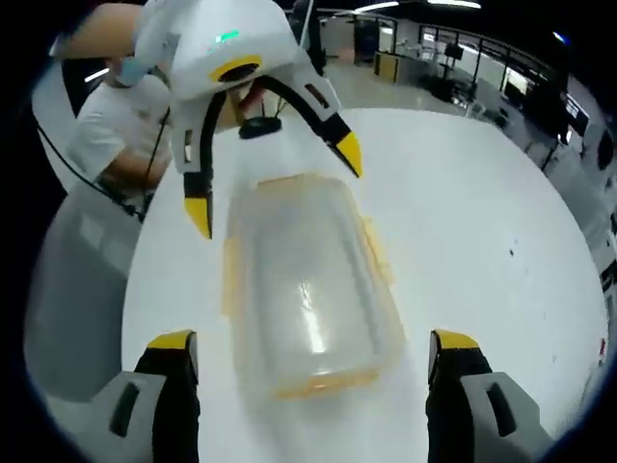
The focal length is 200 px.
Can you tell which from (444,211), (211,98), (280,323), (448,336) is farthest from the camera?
(444,211)

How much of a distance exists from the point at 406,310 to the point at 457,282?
0.256ft

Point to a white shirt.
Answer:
(106,135)

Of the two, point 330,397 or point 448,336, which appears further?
point 330,397

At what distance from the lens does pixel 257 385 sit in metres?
0.149

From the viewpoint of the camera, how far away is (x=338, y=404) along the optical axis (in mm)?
135

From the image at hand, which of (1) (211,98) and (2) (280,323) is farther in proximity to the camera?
(2) (280,323)

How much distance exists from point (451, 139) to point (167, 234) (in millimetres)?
645

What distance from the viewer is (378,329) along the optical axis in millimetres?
174

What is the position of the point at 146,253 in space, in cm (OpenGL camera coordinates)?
(-26.2, -2.5, -24.5)

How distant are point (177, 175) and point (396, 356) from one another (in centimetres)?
48.4

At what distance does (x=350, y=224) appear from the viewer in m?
0.248

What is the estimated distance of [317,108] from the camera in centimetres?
13.7

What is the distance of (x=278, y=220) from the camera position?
0.259m

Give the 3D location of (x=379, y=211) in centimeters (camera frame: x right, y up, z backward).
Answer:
(8.9, 3.4, -25.7)

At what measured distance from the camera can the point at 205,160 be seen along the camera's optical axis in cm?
13.9

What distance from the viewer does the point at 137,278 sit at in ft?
0.722

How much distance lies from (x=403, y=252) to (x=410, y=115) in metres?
0.479

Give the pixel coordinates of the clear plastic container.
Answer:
(308, 289)
